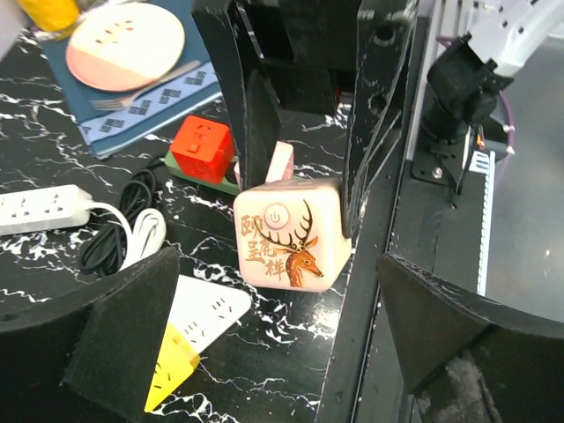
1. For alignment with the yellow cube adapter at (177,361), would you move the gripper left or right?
Left
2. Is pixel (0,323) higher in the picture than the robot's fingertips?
No
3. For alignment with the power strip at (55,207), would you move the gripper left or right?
Left
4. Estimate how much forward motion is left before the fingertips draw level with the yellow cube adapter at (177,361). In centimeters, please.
2.6 cm
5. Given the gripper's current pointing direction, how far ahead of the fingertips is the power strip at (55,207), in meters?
0.221 m
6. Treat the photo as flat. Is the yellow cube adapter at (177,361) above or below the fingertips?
Below
